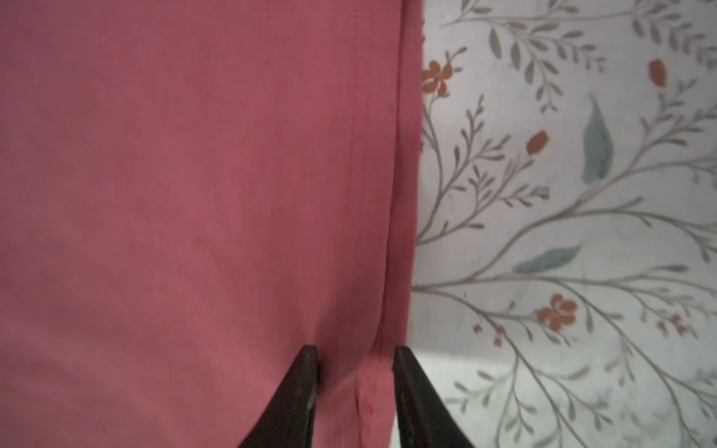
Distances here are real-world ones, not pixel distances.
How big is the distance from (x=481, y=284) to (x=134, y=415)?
0.521 feet

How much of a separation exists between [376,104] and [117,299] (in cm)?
13.0

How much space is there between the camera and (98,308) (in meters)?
0.104

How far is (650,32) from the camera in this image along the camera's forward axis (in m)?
0.096

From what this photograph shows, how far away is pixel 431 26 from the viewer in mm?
98

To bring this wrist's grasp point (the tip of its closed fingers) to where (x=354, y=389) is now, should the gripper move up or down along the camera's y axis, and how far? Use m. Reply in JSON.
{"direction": "down", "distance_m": 0.022}

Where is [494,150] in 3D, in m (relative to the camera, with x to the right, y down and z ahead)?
(0.056, -0.026, 0.103)

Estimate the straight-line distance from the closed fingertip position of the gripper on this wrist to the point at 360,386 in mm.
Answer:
28

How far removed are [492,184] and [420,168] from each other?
0.030m

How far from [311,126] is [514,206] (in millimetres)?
88

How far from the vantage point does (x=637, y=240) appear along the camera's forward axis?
104 mm

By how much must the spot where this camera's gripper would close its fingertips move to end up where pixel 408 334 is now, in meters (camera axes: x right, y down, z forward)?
(0.024, -0.002, 0.018)

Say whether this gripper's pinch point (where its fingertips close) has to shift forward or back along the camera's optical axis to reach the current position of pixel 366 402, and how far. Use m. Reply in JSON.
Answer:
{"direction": "forward", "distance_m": 0.019}

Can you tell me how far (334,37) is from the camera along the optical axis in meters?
0.094

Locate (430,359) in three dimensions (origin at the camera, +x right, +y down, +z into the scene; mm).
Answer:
(33, 60, 113)

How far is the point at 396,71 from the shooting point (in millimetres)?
98

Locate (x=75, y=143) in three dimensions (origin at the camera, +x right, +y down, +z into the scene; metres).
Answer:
(-0.111, -0.028, 0.098)

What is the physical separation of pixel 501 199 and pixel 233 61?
117mm

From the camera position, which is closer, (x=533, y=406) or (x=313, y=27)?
(x=313, y=27)

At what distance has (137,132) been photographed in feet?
0.317

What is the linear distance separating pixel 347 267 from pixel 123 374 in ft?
0.344

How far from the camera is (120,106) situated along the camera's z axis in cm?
9.6

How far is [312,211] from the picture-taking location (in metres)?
0.103
